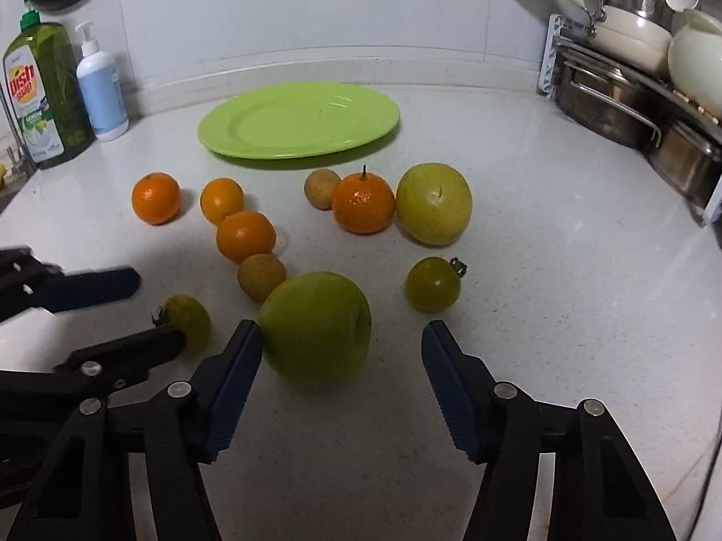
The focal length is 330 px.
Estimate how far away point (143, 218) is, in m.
0.216
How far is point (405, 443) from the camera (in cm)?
11.8
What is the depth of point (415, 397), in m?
0.134
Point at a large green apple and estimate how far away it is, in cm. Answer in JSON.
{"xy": [316, 330], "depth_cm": 11.2}
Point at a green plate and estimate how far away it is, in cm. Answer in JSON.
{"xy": [299, 120], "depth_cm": 35.2}
